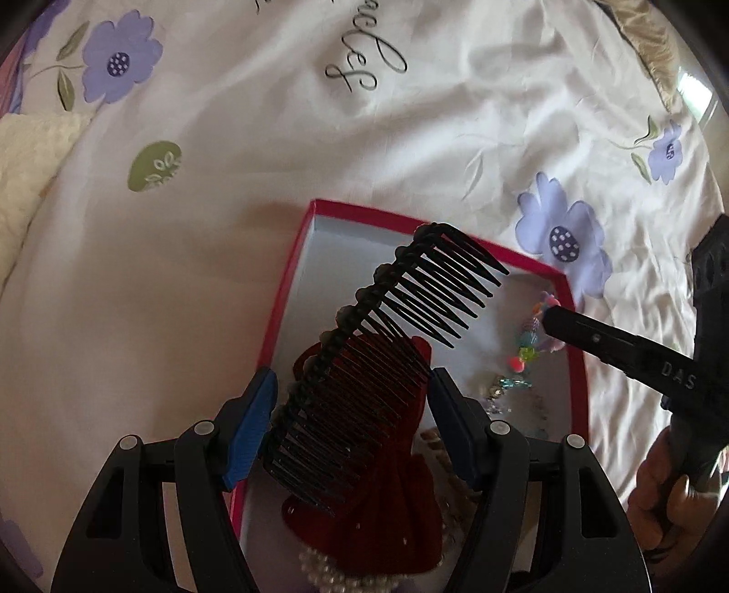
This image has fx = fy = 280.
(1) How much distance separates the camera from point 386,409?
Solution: Around 4.1 in.
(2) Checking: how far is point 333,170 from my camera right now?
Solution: Around 7.4 in.
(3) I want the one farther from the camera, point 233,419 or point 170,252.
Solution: Point 170,252.
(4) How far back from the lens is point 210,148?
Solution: Around 7.2 in.
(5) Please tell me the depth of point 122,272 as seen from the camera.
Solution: Around 5.8 in.
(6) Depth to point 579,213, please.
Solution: Around 9.2 in.
